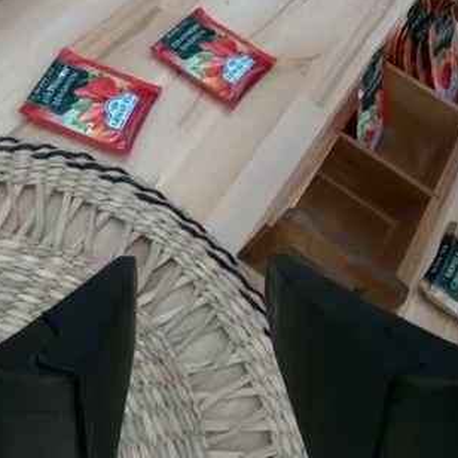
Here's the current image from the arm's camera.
[request] How wide is the red sachet at [89, 101] from the gripper's point of view?
[1] 0.156m [2] 0.072m [3] 0.334m [4] 0.034m
[reply] 2
[request] How far back from the lens is the red sachet at [89, 101]?
[1] 0.507m [2] 0.196m [3] 0.316m [4] 0.122m
[reply] 3
